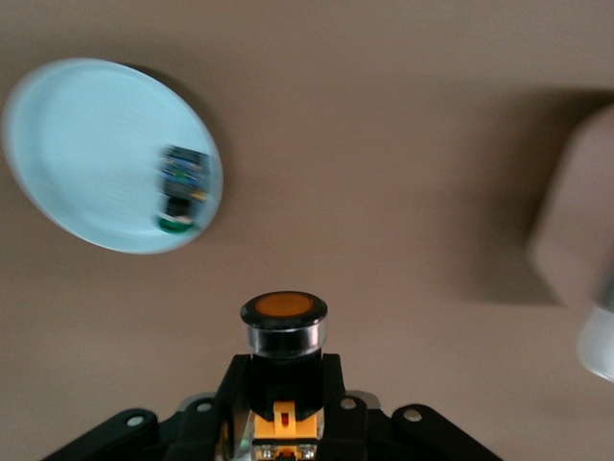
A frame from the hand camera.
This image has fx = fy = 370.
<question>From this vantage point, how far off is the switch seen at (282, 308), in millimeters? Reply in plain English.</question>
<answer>Seen from the camera, the switch seen at (282, 308) lies at a depth of 157mm.</answer>
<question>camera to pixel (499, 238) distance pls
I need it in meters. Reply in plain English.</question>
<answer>In this image, the depth of pixel (499, 238) is roughly 0.416m.</answer>
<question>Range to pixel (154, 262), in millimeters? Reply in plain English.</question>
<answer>The camera sees pixel (154, 262) at a depth of 419mm.</answer>
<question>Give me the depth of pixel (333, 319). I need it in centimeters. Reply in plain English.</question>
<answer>In camera coordinates, pixel (333, 319) has a depth of 46.7cm.</answer>
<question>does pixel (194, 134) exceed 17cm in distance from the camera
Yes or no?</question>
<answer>Yes.</answer>
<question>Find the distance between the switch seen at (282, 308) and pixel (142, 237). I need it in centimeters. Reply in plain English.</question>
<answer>As the crow flies, the switch seen at (282, 308) to pixel (142, 237) is 29.0cm.</answer>
